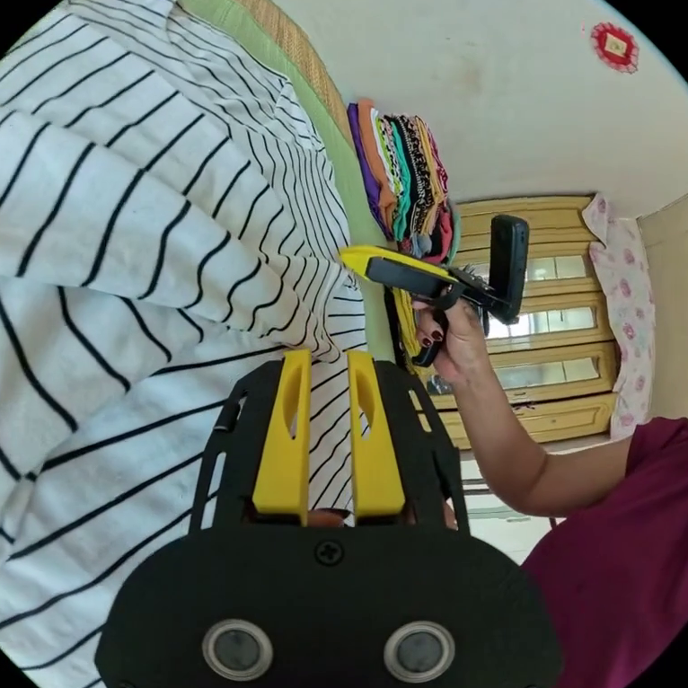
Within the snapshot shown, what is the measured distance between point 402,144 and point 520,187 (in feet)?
4.946

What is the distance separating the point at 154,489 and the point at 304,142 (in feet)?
1.502

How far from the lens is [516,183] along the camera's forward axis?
1476 millimetres

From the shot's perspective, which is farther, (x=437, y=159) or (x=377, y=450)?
(x=437, y=159)

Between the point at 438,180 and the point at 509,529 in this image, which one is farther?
the point at 509,529

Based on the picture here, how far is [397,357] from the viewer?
80.9cm

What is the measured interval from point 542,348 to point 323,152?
7.192 ft

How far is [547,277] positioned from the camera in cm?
165.9

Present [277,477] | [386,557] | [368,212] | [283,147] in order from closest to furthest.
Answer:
1. [386,557]
2. [277,477]
3. [283,147]
4. [368,212]

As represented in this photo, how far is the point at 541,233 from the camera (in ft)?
5.284

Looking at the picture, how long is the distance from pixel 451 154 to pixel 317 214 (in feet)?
4.741

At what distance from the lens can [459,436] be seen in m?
2.020

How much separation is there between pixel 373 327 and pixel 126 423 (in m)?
0.528

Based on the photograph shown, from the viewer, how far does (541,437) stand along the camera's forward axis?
175.2 cm

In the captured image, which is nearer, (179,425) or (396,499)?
(396,499)

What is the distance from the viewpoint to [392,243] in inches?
44.87

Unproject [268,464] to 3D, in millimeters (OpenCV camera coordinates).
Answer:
(-23, 36, 68)

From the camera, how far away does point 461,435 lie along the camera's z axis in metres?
2.019

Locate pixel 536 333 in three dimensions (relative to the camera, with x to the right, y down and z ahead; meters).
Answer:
(1.592, -0.112, 1.753)

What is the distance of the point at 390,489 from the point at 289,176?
12.65 inches

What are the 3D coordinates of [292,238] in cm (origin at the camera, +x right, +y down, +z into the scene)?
(-5.4, -11.3, 25.5)

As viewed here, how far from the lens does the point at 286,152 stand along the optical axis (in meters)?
0.255

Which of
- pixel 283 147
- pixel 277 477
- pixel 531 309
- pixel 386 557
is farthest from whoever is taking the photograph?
pixel 531 309
